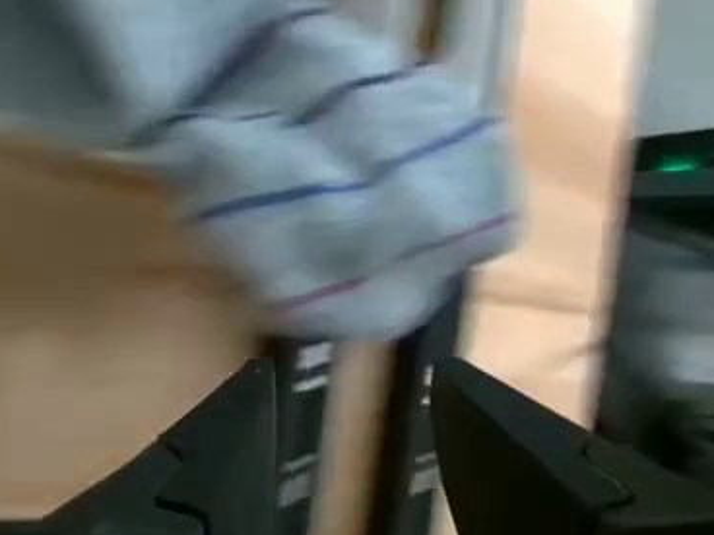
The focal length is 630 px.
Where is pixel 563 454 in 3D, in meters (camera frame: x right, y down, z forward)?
(0.023, 0.021, 0.071)

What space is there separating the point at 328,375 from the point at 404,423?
0.045m

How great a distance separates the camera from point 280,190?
11.4 centimetres

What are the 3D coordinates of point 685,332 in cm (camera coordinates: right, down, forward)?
(92.9, 18.5, 185.7)

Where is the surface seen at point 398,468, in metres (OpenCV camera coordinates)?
(0.015, 0.074, 0.232)

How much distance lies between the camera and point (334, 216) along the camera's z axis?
0.117 meters

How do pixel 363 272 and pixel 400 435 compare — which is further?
pixel 400 435

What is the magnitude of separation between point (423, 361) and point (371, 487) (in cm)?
5.1

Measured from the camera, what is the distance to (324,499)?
21.3 cm

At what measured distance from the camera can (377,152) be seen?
4.82 inches

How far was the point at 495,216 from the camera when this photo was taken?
0.127m

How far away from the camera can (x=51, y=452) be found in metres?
0.166

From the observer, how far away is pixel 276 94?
12.5cm

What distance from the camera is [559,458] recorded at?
0.070 meters

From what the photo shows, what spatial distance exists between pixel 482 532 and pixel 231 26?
98mm

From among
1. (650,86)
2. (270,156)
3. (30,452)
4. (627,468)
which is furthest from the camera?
(650,86)

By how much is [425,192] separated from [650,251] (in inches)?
69.40

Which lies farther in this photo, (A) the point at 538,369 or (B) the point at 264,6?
(A) the point at 538,369

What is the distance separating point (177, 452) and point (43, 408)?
11.8cm

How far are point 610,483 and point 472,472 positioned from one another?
25mm

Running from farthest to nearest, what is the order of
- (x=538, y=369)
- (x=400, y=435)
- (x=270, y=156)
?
(x=538, y=369)
(x=400, y=435)
(x=270, y=156)

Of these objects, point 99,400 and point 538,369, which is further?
point 538,369

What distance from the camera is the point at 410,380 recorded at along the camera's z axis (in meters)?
0.231
